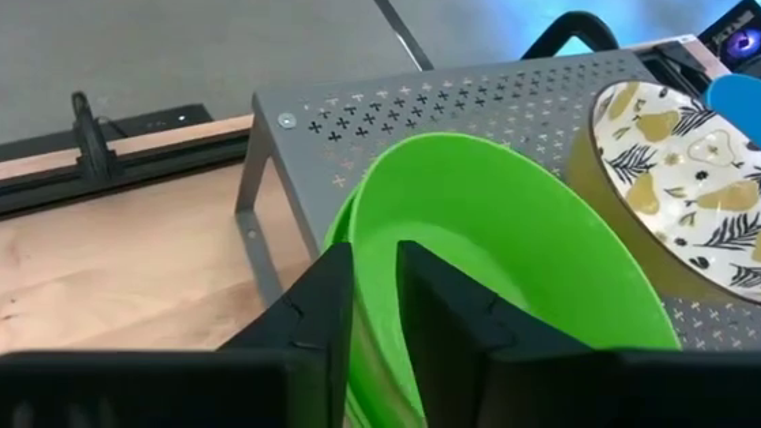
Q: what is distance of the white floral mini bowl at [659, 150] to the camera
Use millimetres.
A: It's 255 mm away.
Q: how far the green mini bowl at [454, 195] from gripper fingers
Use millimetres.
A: Approximately 82 mm.
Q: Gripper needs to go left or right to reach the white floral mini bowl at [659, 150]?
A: Right!
